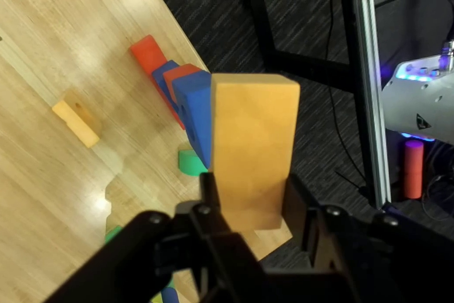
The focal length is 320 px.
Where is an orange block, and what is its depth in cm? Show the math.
Pixel: (147, 53)
Opposite edges: (138, 62), (160, 48)
Size in the image = sqrt((160 - 138)^2 + (62 - 48)^2) = 26 px
True size ≈ 3.8 cm
Depth = focal length * true size / size in the image = 320 * 3.8 / 26 = 46.8 cm
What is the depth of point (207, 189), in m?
0.146
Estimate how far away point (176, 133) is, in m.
0.569
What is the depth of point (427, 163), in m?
0.829
